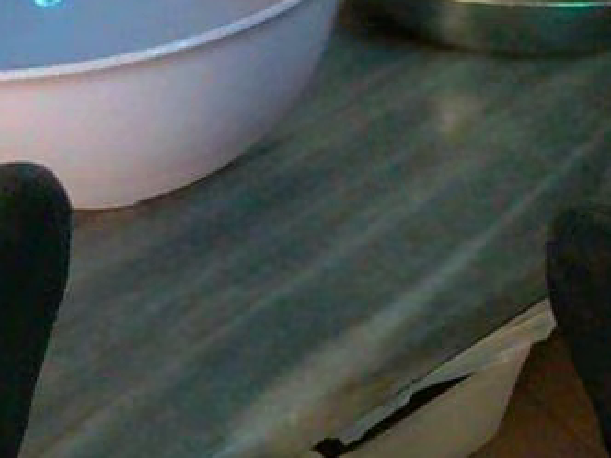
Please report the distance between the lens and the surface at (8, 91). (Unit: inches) 5.3 in
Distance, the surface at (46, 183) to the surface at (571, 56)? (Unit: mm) 211 mm
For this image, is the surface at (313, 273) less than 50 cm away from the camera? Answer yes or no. yes
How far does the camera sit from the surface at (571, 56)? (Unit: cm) 25.4 cm
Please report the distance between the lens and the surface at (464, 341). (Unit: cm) 18.0 cm
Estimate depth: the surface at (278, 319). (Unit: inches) 6.9 in
